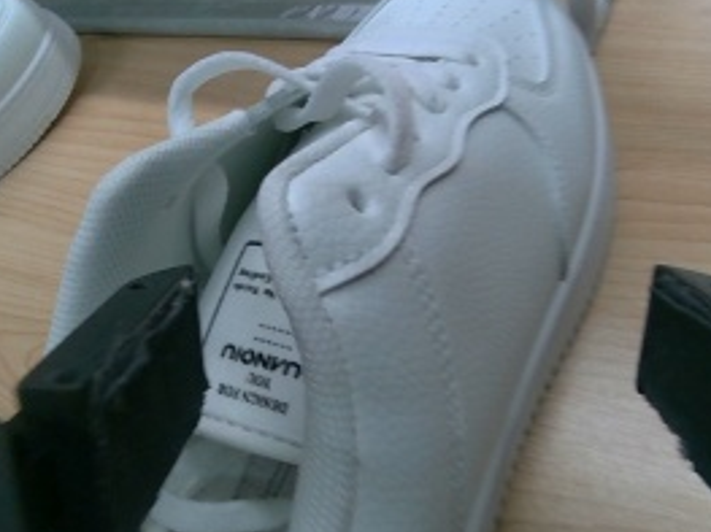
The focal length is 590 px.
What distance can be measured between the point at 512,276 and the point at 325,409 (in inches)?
2.59

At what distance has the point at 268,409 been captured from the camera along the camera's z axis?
0.145 meters

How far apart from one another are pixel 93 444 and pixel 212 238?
0.111 meters

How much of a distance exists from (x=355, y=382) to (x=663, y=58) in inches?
8.34

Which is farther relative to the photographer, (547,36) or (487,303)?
(547,36)

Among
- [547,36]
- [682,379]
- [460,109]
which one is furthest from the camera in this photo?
[547,36]

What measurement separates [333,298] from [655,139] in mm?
172

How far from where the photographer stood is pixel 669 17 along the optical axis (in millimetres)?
245

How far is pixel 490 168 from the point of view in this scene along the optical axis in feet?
0.481

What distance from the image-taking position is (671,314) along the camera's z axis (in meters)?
0.084

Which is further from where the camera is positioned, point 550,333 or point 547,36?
point 547,36

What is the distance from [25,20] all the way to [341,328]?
0.327m

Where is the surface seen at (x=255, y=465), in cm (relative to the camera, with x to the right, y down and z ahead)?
(-2.7, 5.5, 16.2)

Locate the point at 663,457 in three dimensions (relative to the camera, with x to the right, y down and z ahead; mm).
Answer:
(83, 52, 156)

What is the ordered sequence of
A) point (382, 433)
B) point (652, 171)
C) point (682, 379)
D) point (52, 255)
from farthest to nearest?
point (52, 255) > point (652, 171) > point (382, 433) > point (682, 379)

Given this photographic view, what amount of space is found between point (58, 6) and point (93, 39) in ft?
0.248

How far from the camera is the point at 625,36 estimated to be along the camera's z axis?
0.809ft

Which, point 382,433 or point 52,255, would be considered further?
point 52,255

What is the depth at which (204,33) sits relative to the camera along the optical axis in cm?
35.3

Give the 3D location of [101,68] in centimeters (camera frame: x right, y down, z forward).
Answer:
(-15.9, -12.4, 37.0)

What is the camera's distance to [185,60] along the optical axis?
345 mm

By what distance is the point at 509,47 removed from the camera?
0.178 meters

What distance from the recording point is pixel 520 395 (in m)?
0.148
